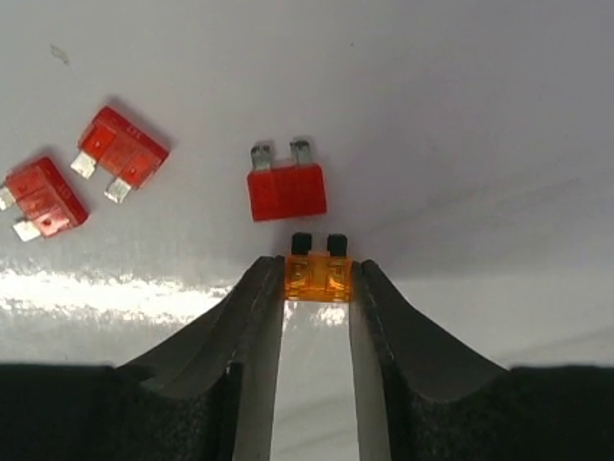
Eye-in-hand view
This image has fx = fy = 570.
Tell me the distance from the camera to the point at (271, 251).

~15.1 centimetres.

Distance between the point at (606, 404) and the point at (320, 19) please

~11.1 centimetres.

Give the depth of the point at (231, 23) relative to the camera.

~12.7 centimetres.

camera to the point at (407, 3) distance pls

~12.4 centimetres.

